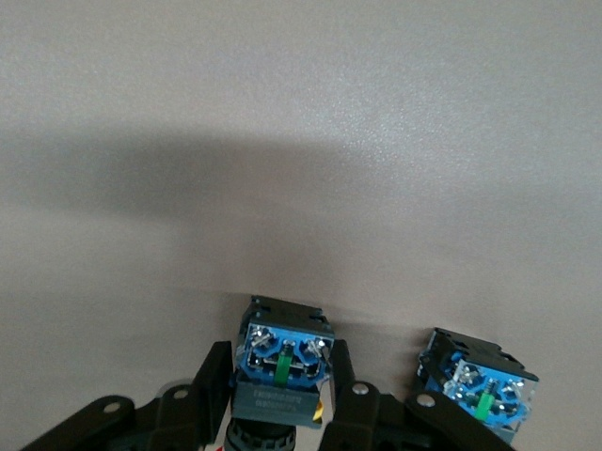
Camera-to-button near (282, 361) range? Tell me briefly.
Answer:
Roughly 135 mm from the viewpoint.
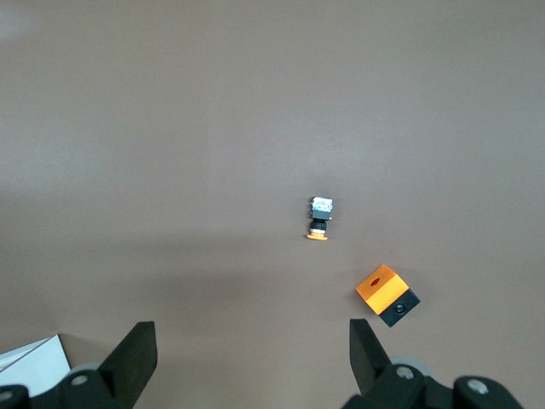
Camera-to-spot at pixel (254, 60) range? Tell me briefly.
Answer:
Roughly 609 mm from the viewpoint.
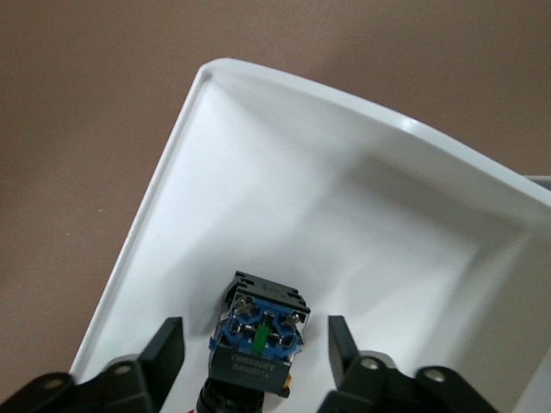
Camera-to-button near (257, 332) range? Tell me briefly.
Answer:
Roughly 132 mm from the viewpoint.
